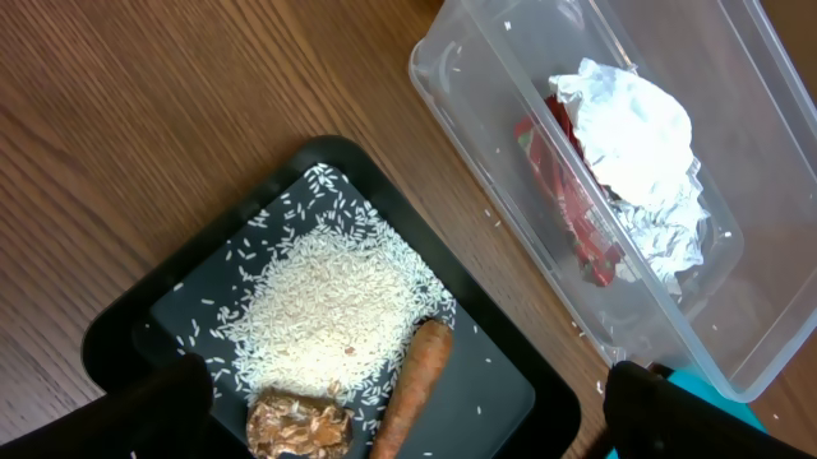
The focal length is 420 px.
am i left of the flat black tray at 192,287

No

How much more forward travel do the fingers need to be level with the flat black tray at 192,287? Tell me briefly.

Around 5.6 inches to go.

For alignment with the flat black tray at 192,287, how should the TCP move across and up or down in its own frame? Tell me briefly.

Shift 5.3 inches to the left and 2.8 inches down.

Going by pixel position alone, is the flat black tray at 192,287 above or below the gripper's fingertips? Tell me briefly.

In the image, the flat black tray at 192,287 is above the gripper's fingertips.

